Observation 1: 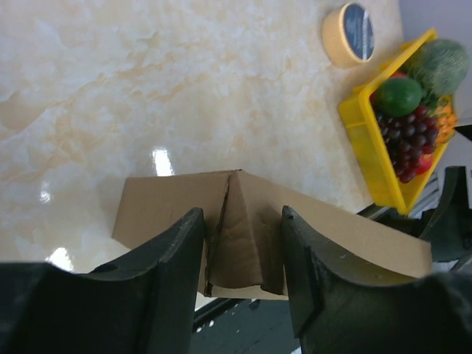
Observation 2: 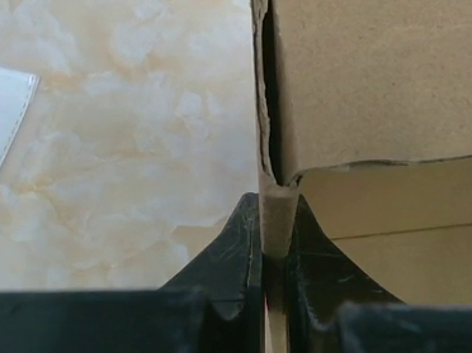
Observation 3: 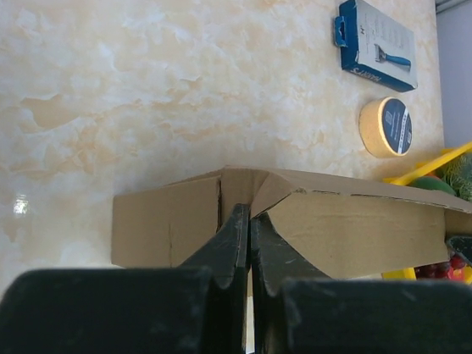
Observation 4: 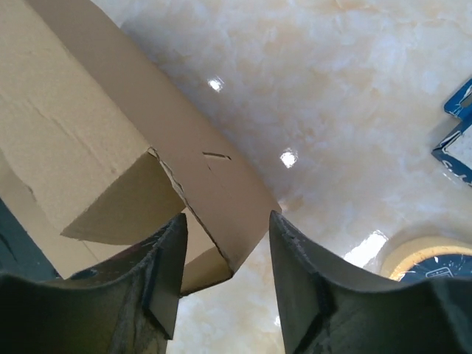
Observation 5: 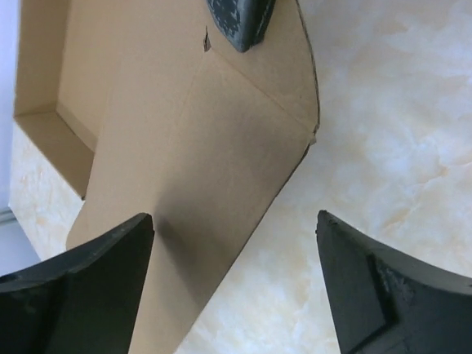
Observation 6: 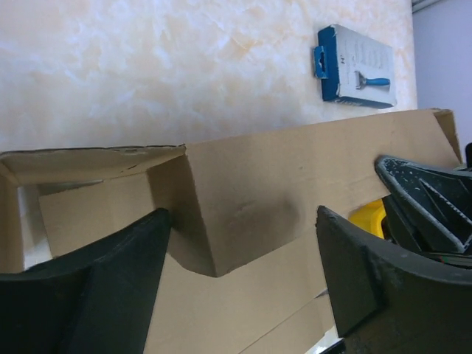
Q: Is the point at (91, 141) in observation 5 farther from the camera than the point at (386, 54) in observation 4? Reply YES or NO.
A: YES
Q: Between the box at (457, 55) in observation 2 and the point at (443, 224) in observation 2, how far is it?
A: 16.3 centimeters
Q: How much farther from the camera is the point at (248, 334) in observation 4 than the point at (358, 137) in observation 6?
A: 12.6 centimeters
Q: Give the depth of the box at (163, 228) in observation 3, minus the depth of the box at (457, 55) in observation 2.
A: 12.8 centimeters
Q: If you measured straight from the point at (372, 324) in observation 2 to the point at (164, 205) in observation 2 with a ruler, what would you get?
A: 23.1 centimeters
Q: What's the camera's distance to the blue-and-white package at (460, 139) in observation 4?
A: 22.8 centimeters
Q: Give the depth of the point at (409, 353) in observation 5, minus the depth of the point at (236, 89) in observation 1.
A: -30.4 centimeters
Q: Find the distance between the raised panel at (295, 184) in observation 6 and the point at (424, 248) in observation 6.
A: 13.0 centimeters
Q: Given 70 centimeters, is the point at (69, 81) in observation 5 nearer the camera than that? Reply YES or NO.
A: YES
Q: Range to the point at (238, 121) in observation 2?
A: 27.6 centimeters
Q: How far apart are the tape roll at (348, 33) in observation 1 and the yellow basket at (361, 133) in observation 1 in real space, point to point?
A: 16.5 centimeters
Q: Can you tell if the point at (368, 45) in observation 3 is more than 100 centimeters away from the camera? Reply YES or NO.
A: NO
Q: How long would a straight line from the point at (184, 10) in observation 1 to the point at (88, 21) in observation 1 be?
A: 11.0 centimeters
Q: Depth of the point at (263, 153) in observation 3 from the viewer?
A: 42.1 centimeters
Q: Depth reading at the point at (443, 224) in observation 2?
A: 23.1 centimeters
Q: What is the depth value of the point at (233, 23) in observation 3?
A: 40.9 centimeters
